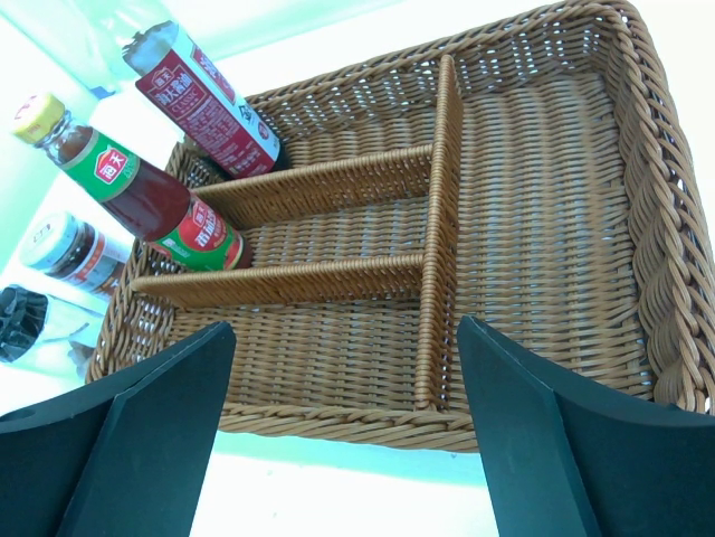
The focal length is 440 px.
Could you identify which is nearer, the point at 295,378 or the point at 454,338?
the point at 454,338

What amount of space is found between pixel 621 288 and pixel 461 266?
0.096m

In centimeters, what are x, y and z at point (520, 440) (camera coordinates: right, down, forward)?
(3.4, 3.5, 9.2)

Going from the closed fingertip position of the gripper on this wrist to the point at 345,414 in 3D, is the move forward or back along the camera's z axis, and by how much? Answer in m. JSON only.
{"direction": "forward", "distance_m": 0.084}

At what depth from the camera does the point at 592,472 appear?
0.207 feet

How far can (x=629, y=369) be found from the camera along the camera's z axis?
0.231m

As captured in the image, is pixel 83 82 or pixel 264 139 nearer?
pixel 264 139

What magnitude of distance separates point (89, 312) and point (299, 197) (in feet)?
0.723

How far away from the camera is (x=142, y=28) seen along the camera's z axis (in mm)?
283

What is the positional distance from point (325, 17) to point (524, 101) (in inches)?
13.06

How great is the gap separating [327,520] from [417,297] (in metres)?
0.153

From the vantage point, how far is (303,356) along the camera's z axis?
0.323 m

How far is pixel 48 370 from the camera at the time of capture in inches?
14.41

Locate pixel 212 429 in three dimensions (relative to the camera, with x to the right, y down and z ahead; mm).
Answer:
(-43, 46, 127)

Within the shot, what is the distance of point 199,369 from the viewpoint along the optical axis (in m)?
0.118

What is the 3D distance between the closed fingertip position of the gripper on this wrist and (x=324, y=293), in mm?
172

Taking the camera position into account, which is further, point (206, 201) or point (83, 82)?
point (83, 82)

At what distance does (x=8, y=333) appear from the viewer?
13.10 inches

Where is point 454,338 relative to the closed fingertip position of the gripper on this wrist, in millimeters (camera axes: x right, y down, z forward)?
(65, 22, 127)

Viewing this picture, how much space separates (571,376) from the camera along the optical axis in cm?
9.2

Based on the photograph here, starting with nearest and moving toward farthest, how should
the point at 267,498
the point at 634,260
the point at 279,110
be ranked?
the point at 634,260, the point at 267,498, the point at 279,110

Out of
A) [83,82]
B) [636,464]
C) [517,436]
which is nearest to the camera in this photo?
[636,464]

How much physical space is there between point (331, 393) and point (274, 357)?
2.28 inches

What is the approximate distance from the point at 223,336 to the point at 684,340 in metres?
0.185

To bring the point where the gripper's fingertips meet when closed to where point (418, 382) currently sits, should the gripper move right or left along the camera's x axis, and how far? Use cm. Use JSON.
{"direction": "right", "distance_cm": 3.5}

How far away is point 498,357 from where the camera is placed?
0.105 metres

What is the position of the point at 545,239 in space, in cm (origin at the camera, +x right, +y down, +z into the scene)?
(12.1, -2.1, 28.4)
